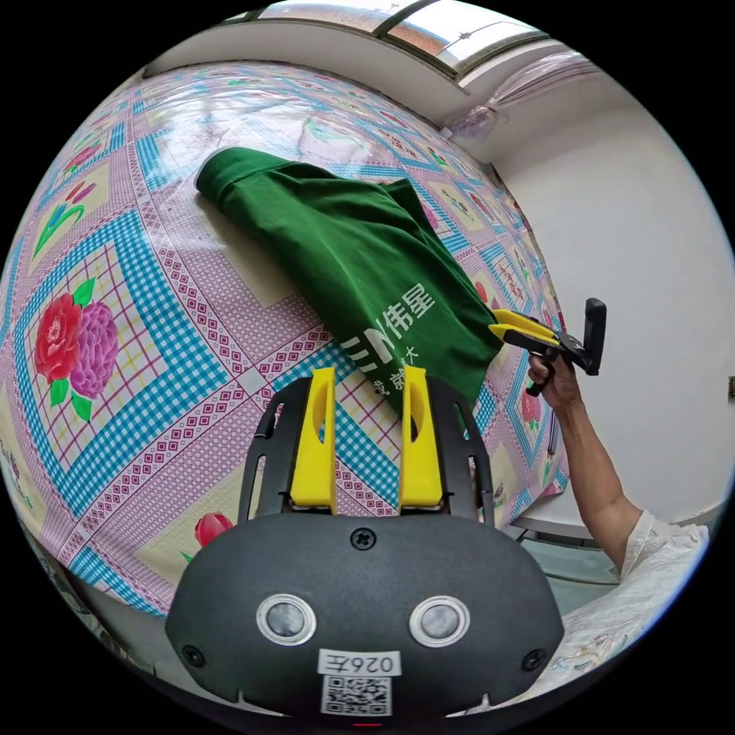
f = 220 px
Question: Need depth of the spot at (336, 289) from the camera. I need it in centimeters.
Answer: Estimated at 19.6 cm.

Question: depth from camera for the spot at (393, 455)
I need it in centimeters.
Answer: The spot at (393, 455) sits about 24.2 cm away.

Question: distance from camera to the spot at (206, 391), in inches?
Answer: I'd estimate 6.3 in.

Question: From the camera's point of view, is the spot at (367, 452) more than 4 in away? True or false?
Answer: true

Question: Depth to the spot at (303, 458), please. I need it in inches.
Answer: Somewhere near 2.9 in.

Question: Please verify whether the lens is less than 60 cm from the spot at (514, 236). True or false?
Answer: false

